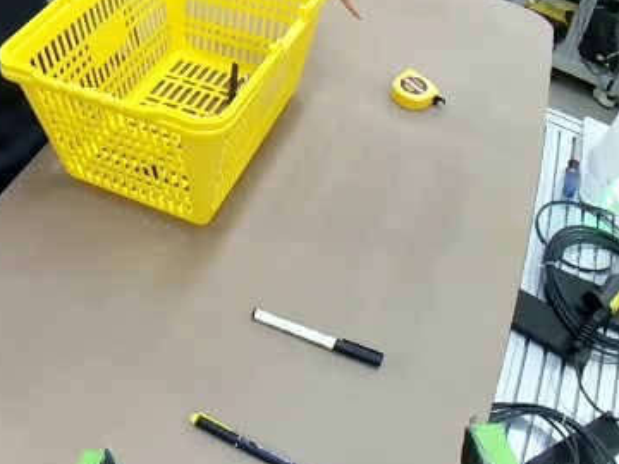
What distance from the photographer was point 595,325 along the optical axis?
0.798 metres

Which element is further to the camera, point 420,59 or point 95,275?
point 420,59

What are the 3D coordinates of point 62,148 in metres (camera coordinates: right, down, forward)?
(-0.268, -0.094, 0.640)

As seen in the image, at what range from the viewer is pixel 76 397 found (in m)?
0.540

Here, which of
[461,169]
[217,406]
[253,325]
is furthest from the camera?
[461,169]

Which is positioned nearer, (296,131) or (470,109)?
(296,131)

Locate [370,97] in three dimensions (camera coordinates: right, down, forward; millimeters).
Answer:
(87, -188, 856)

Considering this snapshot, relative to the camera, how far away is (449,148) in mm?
811

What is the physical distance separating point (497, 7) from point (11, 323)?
0.970 metres

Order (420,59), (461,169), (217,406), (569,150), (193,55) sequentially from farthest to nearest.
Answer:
(569,150), (420,59), (193,55), (461,169), (217,406)

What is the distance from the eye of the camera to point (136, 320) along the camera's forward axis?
0.599 m

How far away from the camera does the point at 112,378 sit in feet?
1.828

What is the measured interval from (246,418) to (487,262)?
332mm

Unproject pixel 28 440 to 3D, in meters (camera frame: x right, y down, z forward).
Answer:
(-0.255, 0.191, 0.507)

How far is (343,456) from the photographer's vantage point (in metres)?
0.541

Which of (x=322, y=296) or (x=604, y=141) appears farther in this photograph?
(x=604, y=141)

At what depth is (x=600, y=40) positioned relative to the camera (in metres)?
2.410

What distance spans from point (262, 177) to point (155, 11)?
0.280 metres

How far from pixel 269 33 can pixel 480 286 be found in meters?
0.423

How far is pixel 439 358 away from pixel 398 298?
79 millimetres

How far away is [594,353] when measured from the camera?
0.808 metres

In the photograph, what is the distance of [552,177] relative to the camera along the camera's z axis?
40.21 inches

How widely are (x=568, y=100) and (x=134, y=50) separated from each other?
2134 mm
